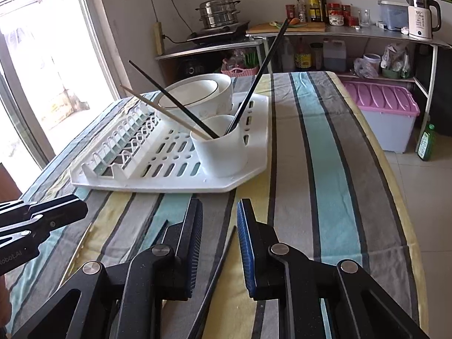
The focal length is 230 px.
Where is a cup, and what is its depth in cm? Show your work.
Location: (222, 156)
Endpoints: (197, 154), (243, 139)
Apparent span = √((243 − 197)² + (154 − 139)²) = 48 px
True span ≈ 6.2 cm
Depth = focal length × true span ÷ apparent span = 230 × 6.2 ÷ 48 = 29.7 cm
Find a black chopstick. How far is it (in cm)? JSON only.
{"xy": [201, 125], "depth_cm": 31.8}
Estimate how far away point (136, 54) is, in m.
1.29
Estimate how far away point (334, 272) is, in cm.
6.3
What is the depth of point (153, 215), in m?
0.29
